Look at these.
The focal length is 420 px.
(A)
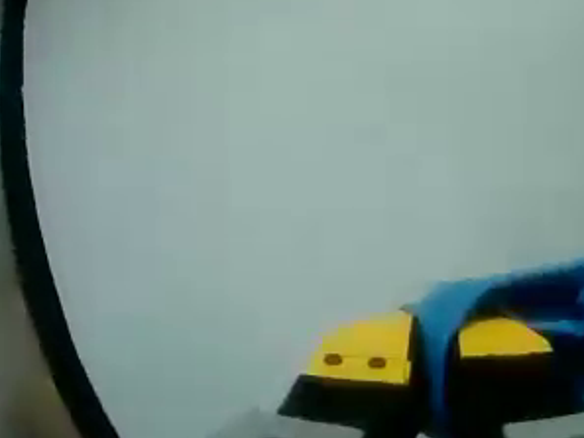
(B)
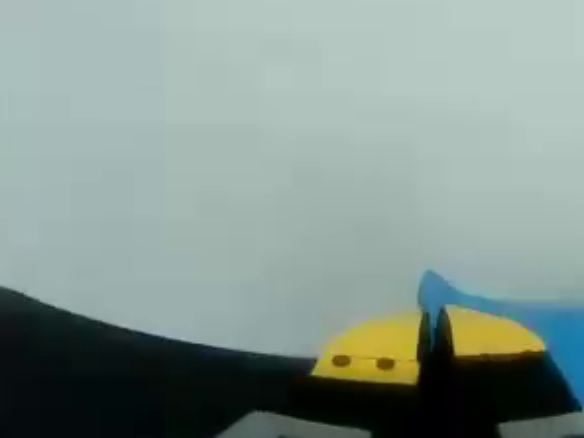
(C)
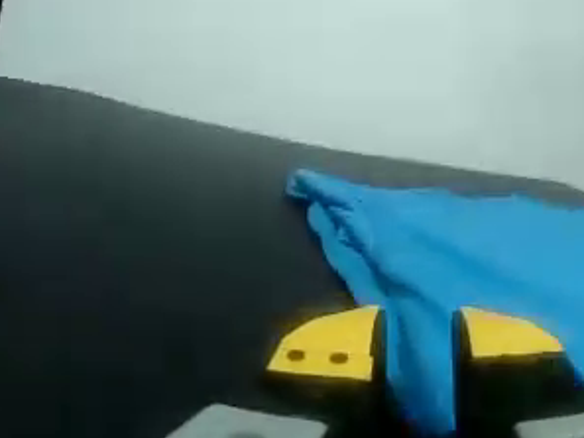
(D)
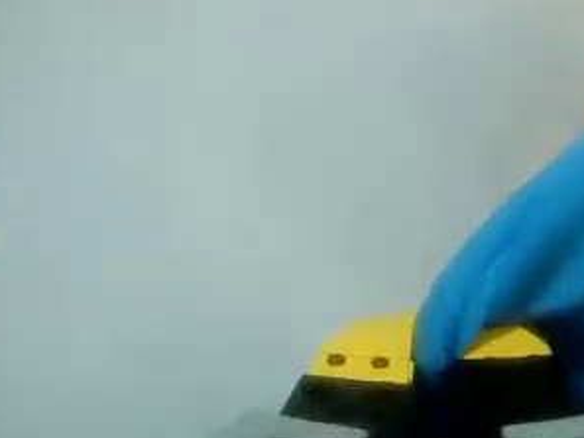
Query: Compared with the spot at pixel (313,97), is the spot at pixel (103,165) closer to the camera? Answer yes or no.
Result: Yes.
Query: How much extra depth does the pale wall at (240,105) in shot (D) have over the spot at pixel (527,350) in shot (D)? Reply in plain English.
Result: Along the viewing axis, the pale wall at (240,105) in shot (D) lies beyond the spot at pixel (527,350) in shot (D) by 644mm.
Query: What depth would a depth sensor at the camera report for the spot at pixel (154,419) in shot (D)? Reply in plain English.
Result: Relative to the camera, the spot at pixel (154,419) in shot (D) sits at a depth of 582mm.
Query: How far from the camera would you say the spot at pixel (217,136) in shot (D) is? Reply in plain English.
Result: Seen from the camera, the spot at pixel (217,136) in shot (D) lies at a depth of 704mm.
